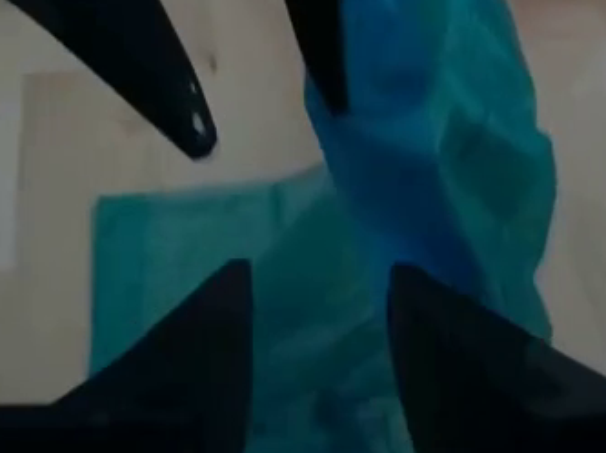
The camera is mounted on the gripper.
[request] How far to the left or right of where the gripper is pointing is the bag at (381, 24) (cm)?
[reply] right 1.3cm
[request] Along the approach direction, how far must the gripper still advance to reach the bag at (381, 24) (cm)?
[reply] 3.4cm
[request] vertical offset of the bag at (381, 24) from the tool axis in the gripper frame (cm)?
[reply] up 4.4cm
